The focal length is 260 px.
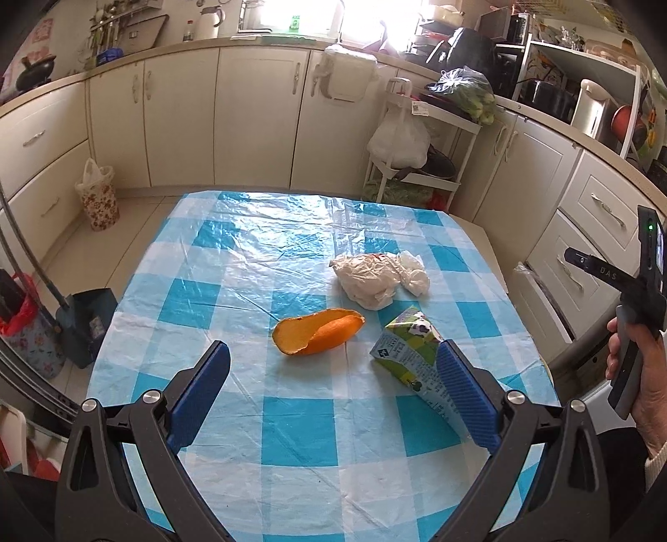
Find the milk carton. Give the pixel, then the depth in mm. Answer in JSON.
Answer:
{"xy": [411, 363], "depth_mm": 197}

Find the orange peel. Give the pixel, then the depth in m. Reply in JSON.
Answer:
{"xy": [318, 337], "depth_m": 0.208}

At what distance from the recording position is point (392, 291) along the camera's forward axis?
254 millimetres

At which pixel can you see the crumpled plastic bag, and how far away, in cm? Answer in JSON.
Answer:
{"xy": [369, 280], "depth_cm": 25.2}

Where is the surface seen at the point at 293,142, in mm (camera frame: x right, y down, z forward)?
(-164, -553, 1004)

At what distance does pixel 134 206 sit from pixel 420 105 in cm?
135.5

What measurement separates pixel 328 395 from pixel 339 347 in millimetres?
49

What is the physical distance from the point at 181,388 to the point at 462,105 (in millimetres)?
1008

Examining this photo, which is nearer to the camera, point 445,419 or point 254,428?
point 254,428

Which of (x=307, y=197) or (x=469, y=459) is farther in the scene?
(x=307, y=197)

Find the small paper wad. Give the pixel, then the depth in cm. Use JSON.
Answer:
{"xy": [414, 273], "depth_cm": 29.5}

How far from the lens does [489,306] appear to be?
11.76 inches

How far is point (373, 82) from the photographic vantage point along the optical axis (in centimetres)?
82.9

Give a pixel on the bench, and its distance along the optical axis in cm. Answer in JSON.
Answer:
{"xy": [292, 450], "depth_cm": 15.1}

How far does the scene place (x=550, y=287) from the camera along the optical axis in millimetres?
570

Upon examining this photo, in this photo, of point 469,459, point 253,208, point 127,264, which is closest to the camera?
point 469,459

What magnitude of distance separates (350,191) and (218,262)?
101.5 centimetres

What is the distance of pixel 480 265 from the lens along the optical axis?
0.36 meters

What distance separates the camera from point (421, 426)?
0.585 feet

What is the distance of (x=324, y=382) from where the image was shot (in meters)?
0.20

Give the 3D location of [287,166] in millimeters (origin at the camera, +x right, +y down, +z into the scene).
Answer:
(-200, -470, 1081)

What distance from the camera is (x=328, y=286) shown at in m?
0.28
